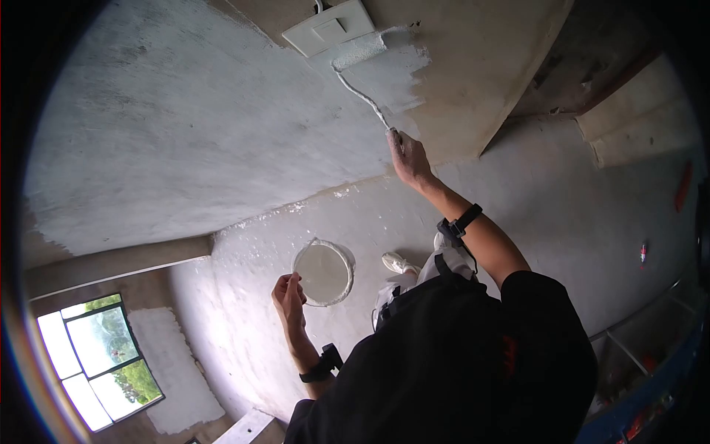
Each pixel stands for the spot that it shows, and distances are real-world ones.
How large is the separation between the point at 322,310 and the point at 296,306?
131.3 cm

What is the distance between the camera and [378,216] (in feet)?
5.10

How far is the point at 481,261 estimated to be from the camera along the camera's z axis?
40.1cm

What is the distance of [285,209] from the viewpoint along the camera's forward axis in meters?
1.77

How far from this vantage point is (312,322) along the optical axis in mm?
1710

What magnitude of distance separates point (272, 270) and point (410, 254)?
49.90 inches

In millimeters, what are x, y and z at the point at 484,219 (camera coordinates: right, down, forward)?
(223, -30, 396)

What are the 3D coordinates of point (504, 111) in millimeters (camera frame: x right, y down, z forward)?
(475, -430, 600)

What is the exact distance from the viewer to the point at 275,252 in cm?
189.5

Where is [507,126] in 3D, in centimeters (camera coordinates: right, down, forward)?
(95.3, -73.8, 119.9)

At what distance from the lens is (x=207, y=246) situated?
2194mm

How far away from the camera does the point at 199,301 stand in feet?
7.76

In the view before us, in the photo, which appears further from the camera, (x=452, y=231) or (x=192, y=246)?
(x=192, y=246)

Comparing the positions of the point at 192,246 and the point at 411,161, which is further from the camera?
the point at 192,246

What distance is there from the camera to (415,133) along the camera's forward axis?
756mm

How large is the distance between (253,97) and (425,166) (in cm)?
38.5

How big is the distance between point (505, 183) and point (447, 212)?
3.858 feet

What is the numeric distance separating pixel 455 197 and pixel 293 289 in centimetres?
37.2

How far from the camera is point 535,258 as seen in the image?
1.22 metres

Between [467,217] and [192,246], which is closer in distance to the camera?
[467,217]

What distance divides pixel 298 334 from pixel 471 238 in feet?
1.29
